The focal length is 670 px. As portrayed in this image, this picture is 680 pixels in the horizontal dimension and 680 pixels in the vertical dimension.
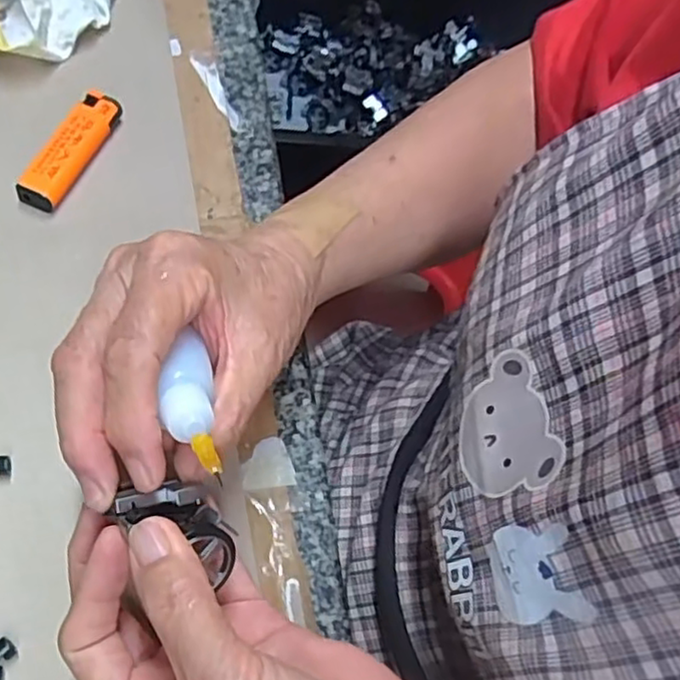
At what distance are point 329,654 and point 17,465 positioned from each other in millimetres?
162

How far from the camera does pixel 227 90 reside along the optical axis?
0.459 metres

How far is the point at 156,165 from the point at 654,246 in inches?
10.65

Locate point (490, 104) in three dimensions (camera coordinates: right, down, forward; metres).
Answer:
(0.065, -0.107, 0.386)

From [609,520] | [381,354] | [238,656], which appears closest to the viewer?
[238,656]

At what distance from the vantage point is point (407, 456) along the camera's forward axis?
1.156 feet

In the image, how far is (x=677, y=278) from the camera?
0.747 ft

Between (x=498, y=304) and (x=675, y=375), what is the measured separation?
3.35 inches

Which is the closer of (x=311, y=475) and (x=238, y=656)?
(x=238, y=656)

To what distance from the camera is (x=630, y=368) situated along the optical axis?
22.5 cm

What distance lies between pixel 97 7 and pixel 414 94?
1.412ft

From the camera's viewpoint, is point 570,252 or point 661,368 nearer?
point 661,368

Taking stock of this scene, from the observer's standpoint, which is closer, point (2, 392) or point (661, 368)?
point (661, 368)

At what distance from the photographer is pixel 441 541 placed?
26.8 centimetres

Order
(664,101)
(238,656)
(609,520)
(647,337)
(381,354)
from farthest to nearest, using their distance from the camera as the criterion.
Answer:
(381,354) > (664,101) > (647,337) > (609,520) > (238,656)

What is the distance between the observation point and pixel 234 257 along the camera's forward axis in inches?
10.17

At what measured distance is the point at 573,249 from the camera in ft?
0.873

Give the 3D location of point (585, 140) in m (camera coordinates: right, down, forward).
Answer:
(0.080, -0.064, 0.287)

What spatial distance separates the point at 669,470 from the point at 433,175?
201mm

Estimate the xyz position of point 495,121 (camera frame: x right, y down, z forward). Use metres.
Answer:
(0.067, -0.098, 0.381)

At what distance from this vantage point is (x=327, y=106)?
843 mm

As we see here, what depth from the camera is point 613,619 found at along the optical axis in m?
0.203

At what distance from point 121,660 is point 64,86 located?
352 mm
